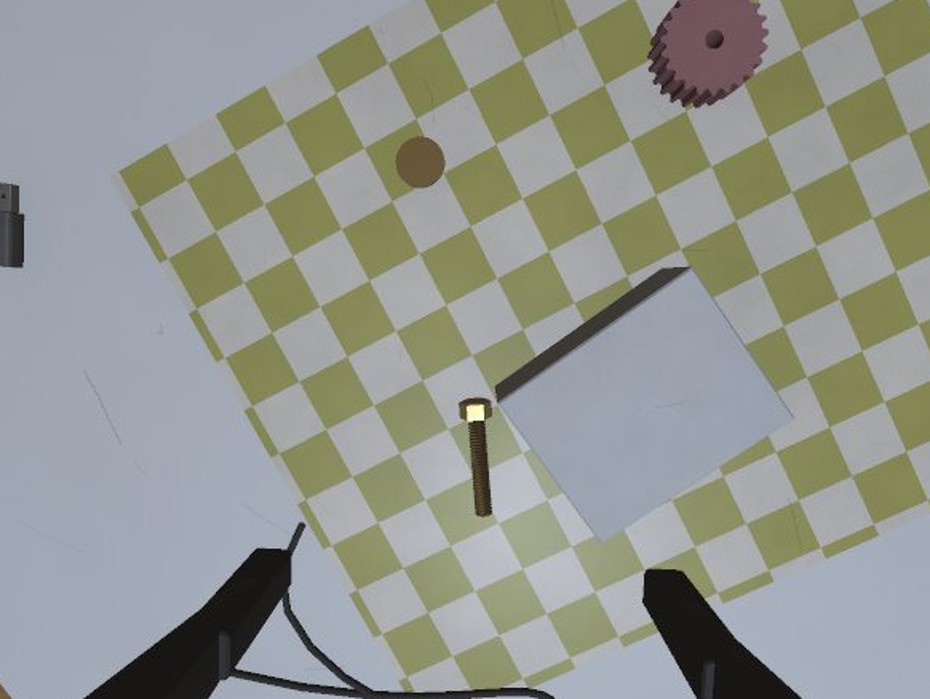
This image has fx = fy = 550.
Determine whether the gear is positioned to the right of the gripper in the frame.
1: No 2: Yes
2
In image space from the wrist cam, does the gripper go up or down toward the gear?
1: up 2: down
1
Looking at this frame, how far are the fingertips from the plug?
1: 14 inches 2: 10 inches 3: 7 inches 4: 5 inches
2
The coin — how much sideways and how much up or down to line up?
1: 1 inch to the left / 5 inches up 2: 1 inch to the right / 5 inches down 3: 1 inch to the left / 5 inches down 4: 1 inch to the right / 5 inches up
1
